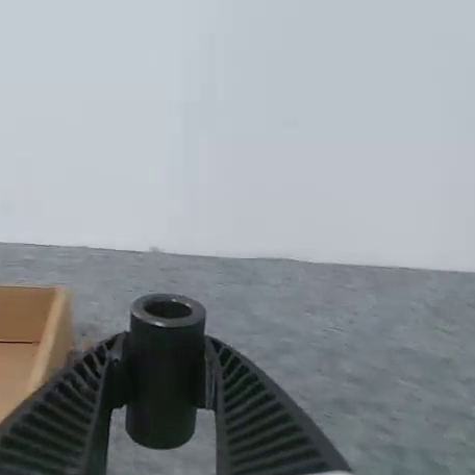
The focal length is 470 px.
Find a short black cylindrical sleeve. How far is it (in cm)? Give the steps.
Pixel: (165, 401)
Edges: (164, 294), (164, 449)
Apparent size = 449 - 294 = 155 px
Physical size: about 3.8 cm
Distance from the camera = focal length * physical size / apparent size = 470 * 3.8 / 155 = 11.5 cm
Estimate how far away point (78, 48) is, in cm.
38.5
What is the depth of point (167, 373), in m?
0.11
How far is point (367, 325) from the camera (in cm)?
34.6
